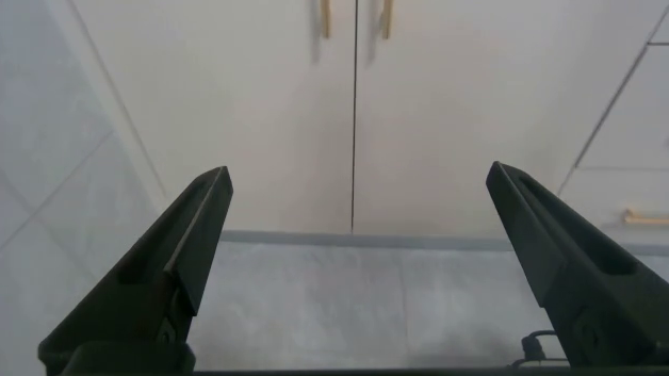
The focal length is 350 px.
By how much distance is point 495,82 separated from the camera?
0.504m

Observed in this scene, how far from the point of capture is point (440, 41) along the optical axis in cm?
46.6

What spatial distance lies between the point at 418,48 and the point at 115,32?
1.354 ft

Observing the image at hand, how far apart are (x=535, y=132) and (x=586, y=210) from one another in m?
0.251

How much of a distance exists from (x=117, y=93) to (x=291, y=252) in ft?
1.624

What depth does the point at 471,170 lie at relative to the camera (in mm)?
620

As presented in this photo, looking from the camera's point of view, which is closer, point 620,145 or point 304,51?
point 304,51

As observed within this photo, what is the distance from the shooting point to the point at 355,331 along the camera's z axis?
0.709 metres

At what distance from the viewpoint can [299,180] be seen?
648 millimetres

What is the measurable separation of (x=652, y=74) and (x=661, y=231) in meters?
0.415

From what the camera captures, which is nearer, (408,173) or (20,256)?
(20,256)

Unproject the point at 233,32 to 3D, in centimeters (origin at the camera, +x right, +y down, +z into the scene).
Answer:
(-13.6, -20.9, 46.4)

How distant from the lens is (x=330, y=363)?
2.213ft

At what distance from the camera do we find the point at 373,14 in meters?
0.444

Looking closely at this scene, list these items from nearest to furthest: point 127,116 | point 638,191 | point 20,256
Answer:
point 20,256, point 127,116, point 638,191

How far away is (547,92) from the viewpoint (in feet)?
1.678

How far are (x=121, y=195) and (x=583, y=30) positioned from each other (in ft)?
2.512

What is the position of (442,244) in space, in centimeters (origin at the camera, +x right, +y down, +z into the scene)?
(26.6, 13.8, 85.1)

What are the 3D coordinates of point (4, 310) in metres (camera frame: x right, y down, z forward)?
(-0.420, 0.156, 0.435)

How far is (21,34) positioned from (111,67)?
0.098 m

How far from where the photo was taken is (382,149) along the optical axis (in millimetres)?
594

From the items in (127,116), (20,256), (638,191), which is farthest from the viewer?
(638,191)

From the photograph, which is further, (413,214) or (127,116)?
(413,214)
